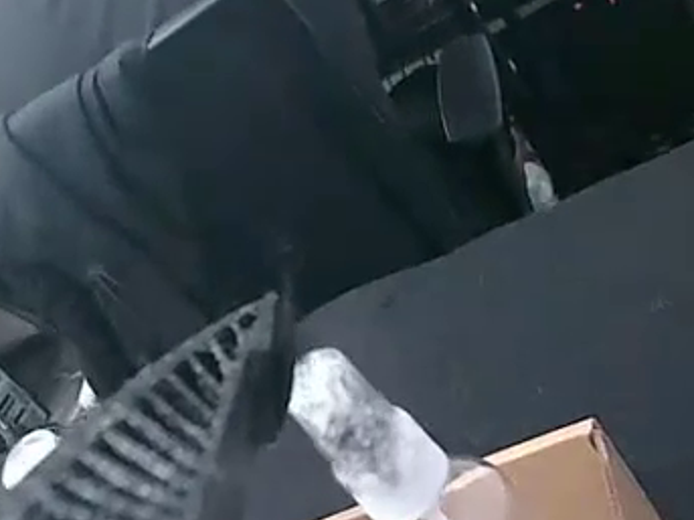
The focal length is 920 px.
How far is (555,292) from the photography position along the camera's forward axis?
40.9 cm

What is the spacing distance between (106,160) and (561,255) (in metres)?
0.388

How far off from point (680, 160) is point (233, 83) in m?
0.367

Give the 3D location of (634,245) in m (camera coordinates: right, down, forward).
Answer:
(0.125, -0.006, 0.398)

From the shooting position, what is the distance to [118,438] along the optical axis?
99 mm

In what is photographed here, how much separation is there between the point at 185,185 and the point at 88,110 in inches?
3.60

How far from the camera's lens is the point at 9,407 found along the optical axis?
75.12 inches

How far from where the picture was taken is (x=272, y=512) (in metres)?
0.418

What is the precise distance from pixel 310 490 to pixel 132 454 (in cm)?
32.7

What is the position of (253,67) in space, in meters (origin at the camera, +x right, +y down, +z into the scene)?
(-0.070, -0.144, 0.681)

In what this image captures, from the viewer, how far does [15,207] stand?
0.705 metres

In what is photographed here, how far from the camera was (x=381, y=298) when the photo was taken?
490 mm

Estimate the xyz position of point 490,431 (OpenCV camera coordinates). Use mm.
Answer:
(57, 68, 373)

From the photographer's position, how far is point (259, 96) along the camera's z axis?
69.3cm

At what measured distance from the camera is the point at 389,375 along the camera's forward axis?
0.437 metres

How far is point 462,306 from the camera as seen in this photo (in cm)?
44.2
